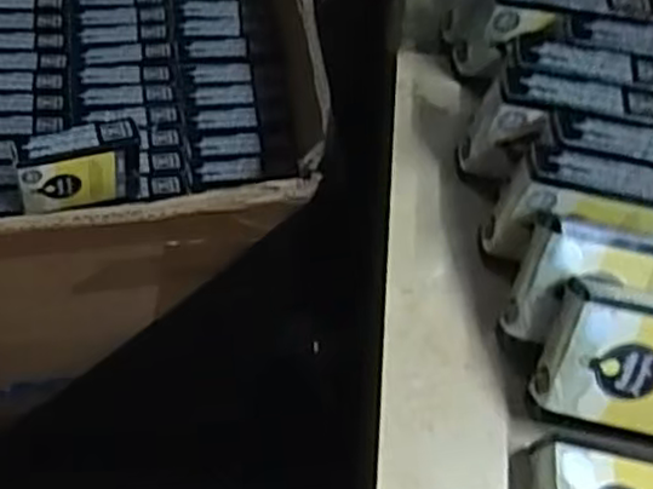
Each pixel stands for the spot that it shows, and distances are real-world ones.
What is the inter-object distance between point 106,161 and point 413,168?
170mm

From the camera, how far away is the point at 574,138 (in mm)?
355

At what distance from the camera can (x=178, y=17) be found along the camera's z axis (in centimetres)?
56.5

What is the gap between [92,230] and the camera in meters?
0.404

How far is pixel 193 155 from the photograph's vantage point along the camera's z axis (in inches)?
20.02

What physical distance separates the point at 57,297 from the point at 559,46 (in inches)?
11.91

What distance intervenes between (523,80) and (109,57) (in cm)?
29.3

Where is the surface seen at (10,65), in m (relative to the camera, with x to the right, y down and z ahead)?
(-0.219, -0.124, 0.521)

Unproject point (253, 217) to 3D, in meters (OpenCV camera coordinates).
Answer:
(-0.043, -0.015, 0.443)

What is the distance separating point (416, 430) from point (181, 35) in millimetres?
343

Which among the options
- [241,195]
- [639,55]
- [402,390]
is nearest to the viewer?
[402,390]

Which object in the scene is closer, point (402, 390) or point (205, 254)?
point (402, 390)

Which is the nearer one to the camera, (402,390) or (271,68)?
(402,390)

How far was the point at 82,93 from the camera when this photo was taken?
511mm

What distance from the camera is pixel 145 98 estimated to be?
527 millimetres

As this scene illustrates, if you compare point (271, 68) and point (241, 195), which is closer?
point (241, 195)

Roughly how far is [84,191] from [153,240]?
58 mm

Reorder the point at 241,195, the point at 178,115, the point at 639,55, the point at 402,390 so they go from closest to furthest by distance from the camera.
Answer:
the point at 402,390 → the point at 639,55 → the point at 241,195 → the point at 178,115

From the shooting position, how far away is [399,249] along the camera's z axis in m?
0.375

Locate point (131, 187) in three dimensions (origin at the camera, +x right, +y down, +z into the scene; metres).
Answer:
(-0.119, -0.035, 0.468)

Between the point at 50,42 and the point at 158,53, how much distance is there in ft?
0.252

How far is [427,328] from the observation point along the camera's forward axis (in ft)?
1.176

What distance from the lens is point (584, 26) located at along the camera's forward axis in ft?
1.287
